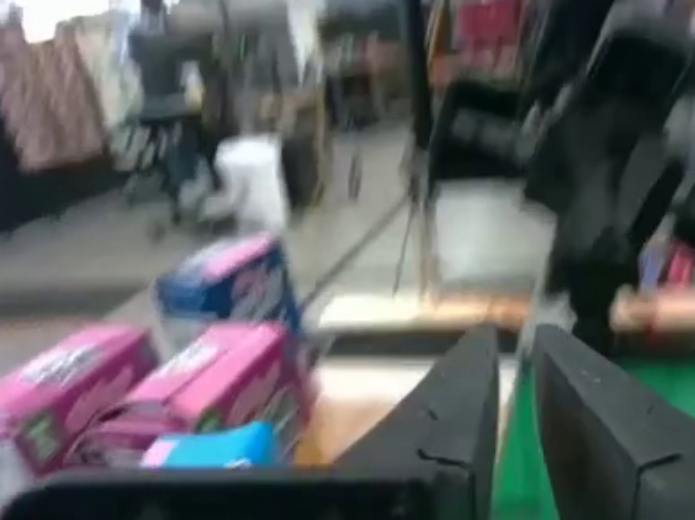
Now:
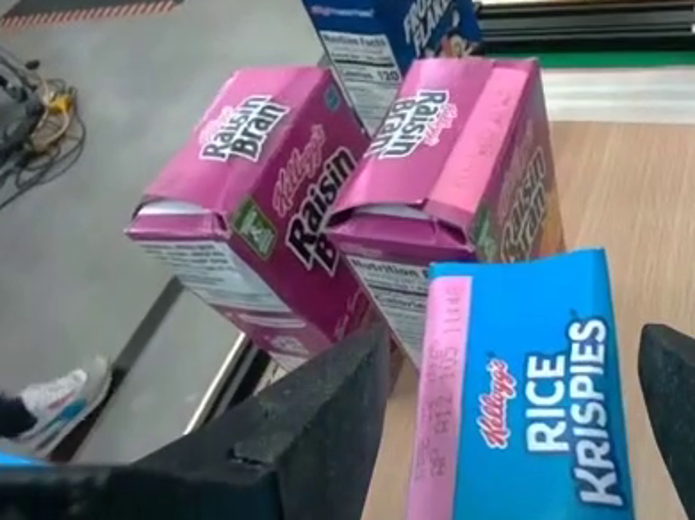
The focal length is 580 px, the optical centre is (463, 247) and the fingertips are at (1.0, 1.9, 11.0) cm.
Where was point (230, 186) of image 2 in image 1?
[33, 400]
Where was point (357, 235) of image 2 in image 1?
[115, 430]
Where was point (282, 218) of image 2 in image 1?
[71, 433]
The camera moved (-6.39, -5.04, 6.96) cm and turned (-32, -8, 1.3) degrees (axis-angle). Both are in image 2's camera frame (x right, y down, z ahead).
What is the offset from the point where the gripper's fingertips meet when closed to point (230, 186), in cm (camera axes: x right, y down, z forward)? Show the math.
In image 1: (33, 400)
Lens distortion: small
Without the rotation = (33, 400) rotated by (32, 8, -1.3) degrees = (145, 76)
Disparity in y = 76 − 186 = -110 px
Pixels from centre = 76 − 247 = -171 px
Depth = (focal length × move down − pixels from centre × move ahead) ÷ disparity = (580 × (-5.04) − (-171) × 6.96) ÷ (-110) = (-2923.2 − (-1190.16)) ÷ (-110) = -1733.04 ÷ (-110) = 15.8 cm
Right of the camera = (x − centre x) × depth ÷ focal length = (230 − 463) × 15.8 ÷ 580 = -6.3 cm
Down from the camera = (y − centre y) × depth ÷ focal length = (186 − 247) × 15.8 ÷ 580 = -1.7 cm
From the fingertips = (right, down, depth) − fingertips = (-6.3, -1.7, 15.8) − (1.0, 1.9, 11.0) = (-7.3, -3.6, 4.8) cm
If I closed now, would that point be between the fingertips? no
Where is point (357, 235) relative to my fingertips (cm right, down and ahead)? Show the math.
In image 1: (115, 430)
Lens distortion: small
Without the rotation = (115, 430) rotated by (32, 8, -1.3) degrees = (223, 102)
Disparity in x = 223 − 357 = -134 px
Pixels from centre = 223 − 463 = -240 px
Depth = (focal length × move right − pixels from centre × move ahead) ÷ disparity = (580 × (-6.39) − (-240) × 6.96) ÷ (-134) = (-3706.2 − (-1670.4)) ÷ (-134) = -2035.8 ÷ (-134) = 15.2 cm
Right of the camera = (x − centre x) × depth ÷ focal length = (357 − 463) × 15.2 ÷ 580 = -2.8 cm
Down from the camera = (y − centre y) × depth ÷ focal length = (235 − 247) × 15.2 ÷ 580 = -0.3 cm
From the fingertips = (right, down, depth) − fingertips = (-2.8, -0.3, 15.2) − (1.0, 1.9, 11.0) = (-3.8, -2.2, 4.2) cm
If I closed now, would that point be between the fingertips? no
